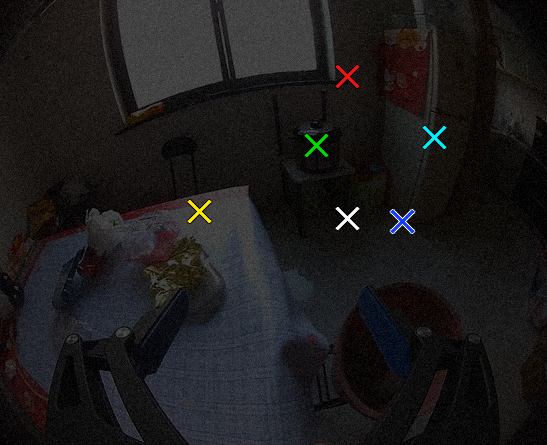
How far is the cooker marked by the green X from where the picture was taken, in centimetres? The cooker marked by the green X sits about 101.9 centimeters away.
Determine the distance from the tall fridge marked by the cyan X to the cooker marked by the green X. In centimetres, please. About 71.5 centimeters, straight-line.
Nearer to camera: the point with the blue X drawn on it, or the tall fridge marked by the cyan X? The tall fridge marked by the cyan X is nearer the lens.
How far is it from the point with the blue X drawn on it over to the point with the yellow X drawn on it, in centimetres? About 145.1 centimeters.
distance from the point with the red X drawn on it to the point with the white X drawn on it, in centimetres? They're about 104.0 centimeters apart.
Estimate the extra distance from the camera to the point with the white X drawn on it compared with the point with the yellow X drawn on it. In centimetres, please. It's 94.6 centimeters farther away.
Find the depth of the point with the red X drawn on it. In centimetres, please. The depth is 109.9 centimeters.
